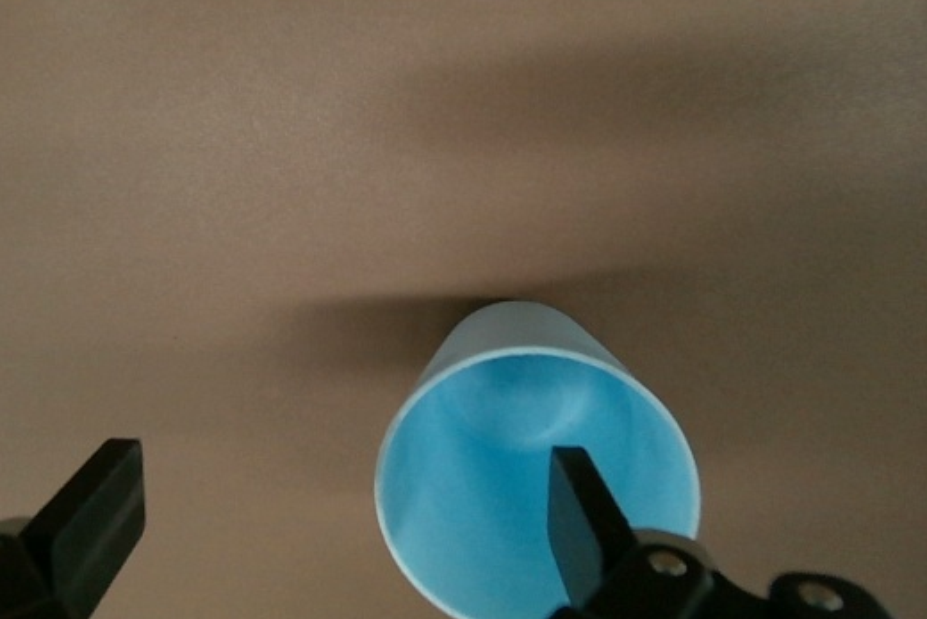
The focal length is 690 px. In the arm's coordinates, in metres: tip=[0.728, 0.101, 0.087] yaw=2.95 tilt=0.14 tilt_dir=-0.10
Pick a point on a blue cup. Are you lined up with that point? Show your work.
Blue cup: at (517, 386)
Spot straight below the gripper: (394, 365)
Error right in the picture ~ 0.043 m
Error up in the picture ~ -0.006 m
Picture right, in the arm's axes = (cos(yaw), sin(yaw)) = (cos(2.95), sin(2.95)) = (-0.982, 0.190)
Picture up, in the arm's axes = (-sin(yaw), cos(yaw)) = (-0.190, -0.982)
Move = error right * picture right + error up * picture up = 0.043 * (-0.982, 0.190) + (-0.006) * (-0.190, -0.982) = (-0.041, 0.014) m
Goal = tip + move = (0.728, 0.101) + (-0.041, 0.014) = (0.687, 0.115) m
Distance to move = sqrt((-0.041)**2 + 0.014**2) = 0.043 m
Lined up (within 0.02 m)? 0.043 >= 0.02, so no
